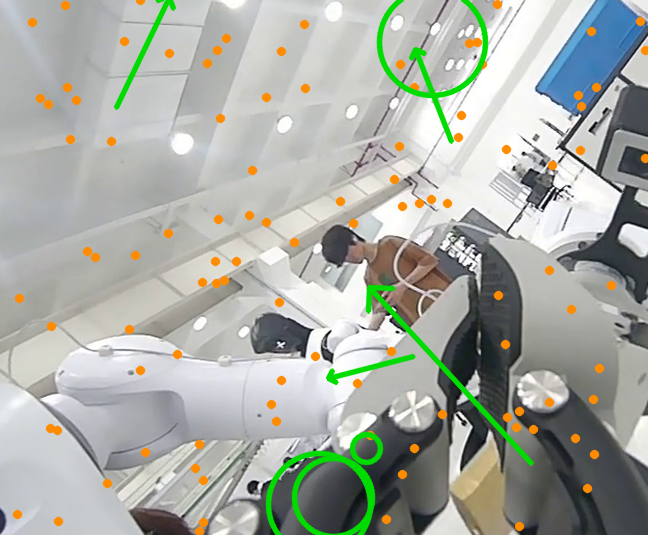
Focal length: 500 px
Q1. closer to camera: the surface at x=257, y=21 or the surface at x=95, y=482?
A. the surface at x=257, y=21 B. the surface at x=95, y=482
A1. B. the surface at x=95, y=482

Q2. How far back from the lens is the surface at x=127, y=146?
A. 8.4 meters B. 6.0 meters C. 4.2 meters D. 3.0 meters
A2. C. 4.2 meters

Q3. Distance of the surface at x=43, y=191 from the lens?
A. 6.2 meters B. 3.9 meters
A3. B. 3.9 meters

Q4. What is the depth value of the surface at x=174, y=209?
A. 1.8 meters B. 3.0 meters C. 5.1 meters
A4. C. 5.1 meters

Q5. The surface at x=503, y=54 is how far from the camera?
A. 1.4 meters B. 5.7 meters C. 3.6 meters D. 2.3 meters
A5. B. 5.7 meters

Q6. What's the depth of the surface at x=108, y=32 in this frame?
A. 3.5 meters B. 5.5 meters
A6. A. 3.5 meters

